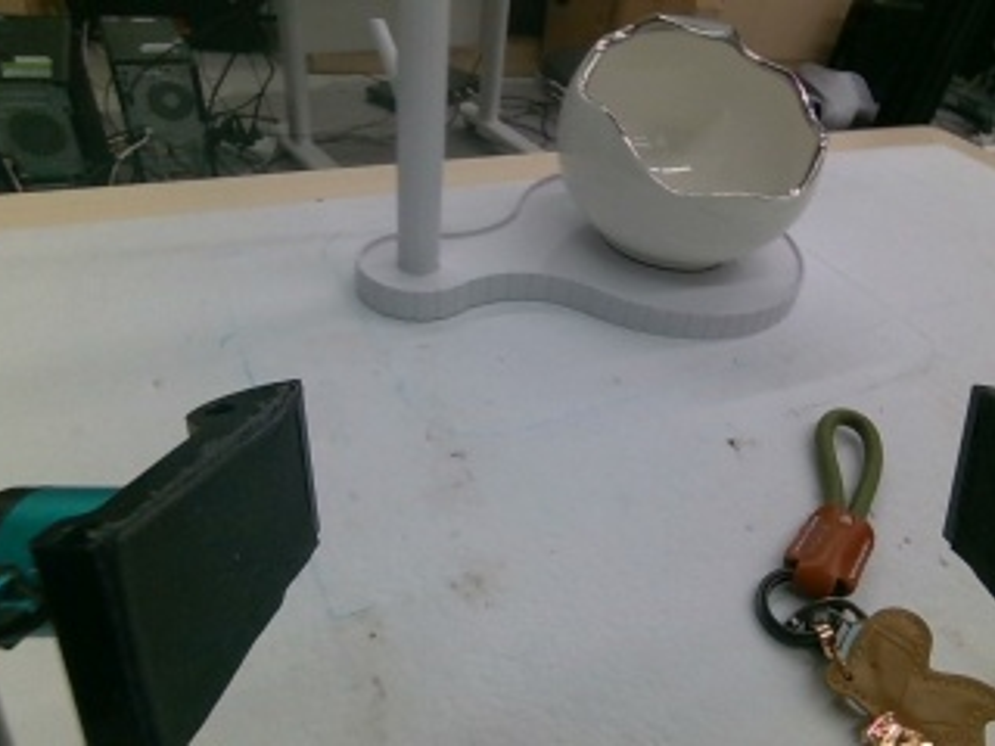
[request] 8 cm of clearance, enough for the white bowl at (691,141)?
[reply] No
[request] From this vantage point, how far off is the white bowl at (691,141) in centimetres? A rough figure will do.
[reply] 39 cm
